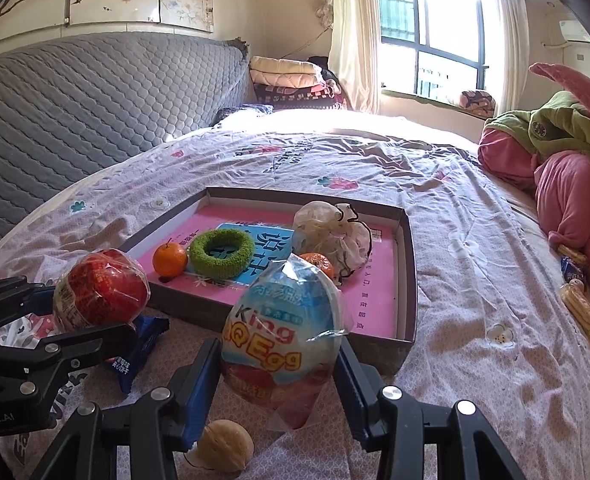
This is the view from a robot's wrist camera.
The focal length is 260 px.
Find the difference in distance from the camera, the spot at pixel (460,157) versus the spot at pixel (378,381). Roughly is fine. 58 centimetres
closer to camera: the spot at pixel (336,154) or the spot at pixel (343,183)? the spot at pixel (343,183)
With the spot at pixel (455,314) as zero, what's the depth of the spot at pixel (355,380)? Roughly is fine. -12 centimetres
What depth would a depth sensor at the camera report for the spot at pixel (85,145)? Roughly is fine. 60 centimetres
